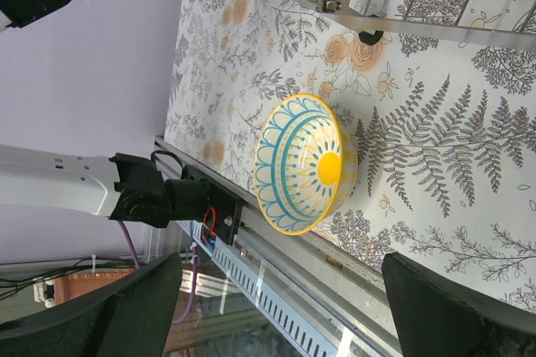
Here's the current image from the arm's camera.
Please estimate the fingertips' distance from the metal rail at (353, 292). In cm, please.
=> Approx. 19.7cm
